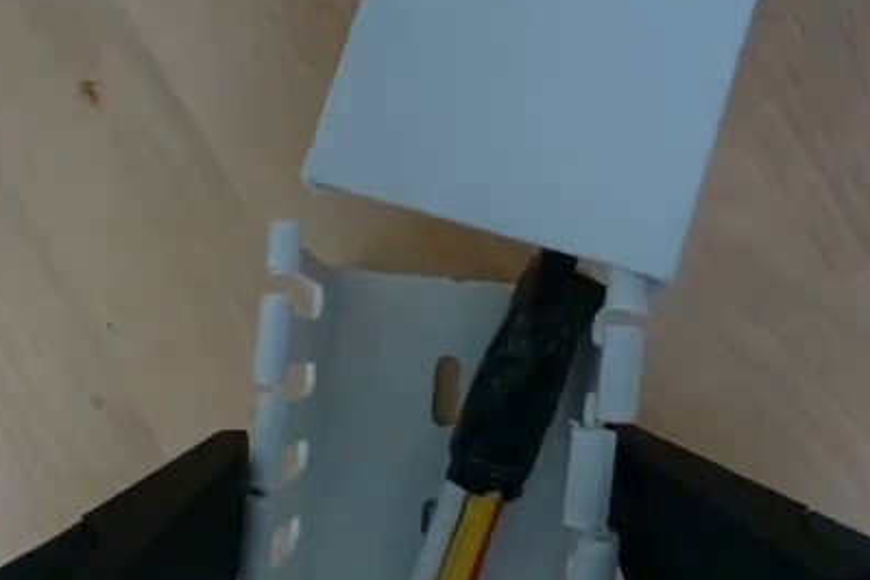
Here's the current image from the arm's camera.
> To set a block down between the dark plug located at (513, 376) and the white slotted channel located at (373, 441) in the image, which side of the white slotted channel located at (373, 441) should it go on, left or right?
right
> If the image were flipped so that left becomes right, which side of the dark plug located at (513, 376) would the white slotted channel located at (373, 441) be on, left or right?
right
